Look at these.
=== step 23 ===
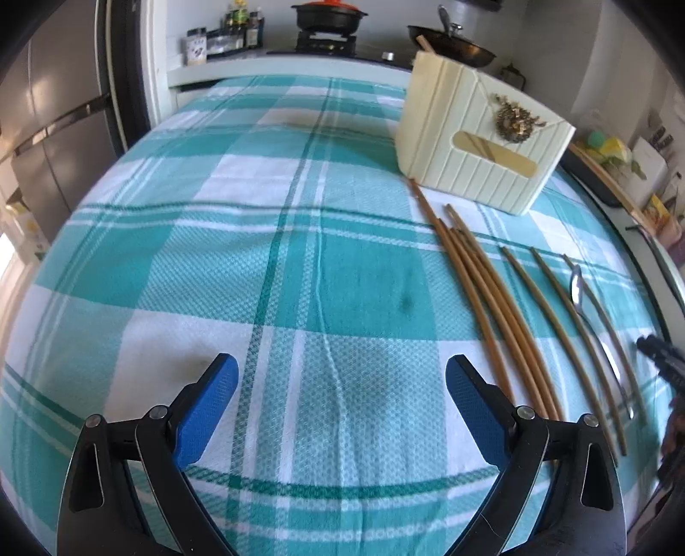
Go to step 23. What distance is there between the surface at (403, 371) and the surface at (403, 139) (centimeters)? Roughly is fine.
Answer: about 23 centimetres
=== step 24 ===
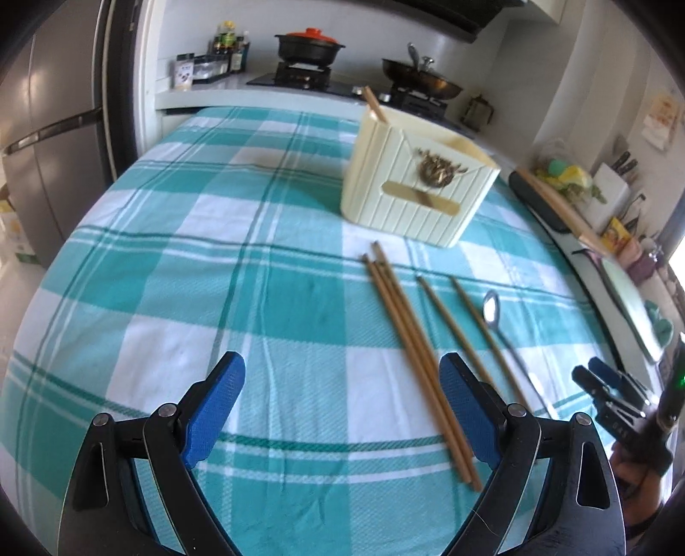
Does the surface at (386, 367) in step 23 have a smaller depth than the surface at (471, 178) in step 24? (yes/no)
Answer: yes
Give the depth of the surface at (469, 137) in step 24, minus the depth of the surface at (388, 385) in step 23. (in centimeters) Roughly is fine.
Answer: 61 centimetres
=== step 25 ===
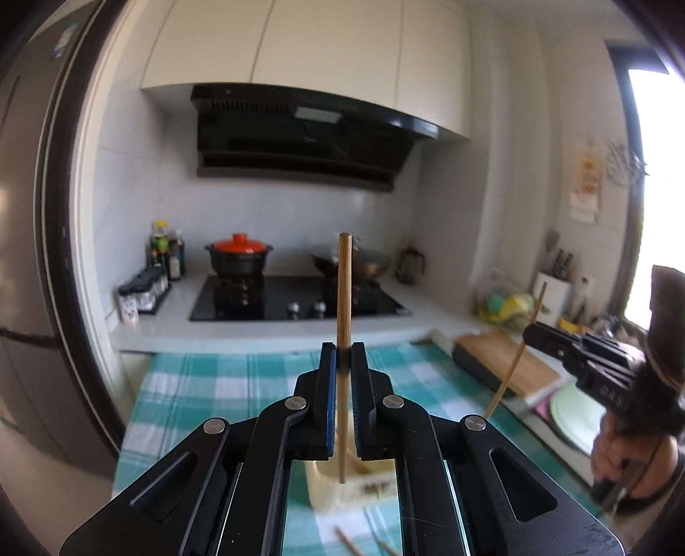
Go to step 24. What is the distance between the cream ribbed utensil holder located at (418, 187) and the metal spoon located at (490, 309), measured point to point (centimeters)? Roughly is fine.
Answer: about 15 centimetres
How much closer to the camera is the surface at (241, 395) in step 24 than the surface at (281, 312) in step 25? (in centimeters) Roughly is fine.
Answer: 68 centimetres
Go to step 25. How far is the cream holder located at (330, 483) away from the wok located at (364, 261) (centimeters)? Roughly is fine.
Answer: about 76 centimetres
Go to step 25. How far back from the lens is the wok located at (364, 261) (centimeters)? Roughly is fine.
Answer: about 93 centimetres
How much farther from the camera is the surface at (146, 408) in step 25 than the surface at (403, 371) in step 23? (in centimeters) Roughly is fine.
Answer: 28 centimetres
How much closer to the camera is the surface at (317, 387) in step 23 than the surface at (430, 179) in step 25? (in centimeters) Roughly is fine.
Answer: 108 centimetres
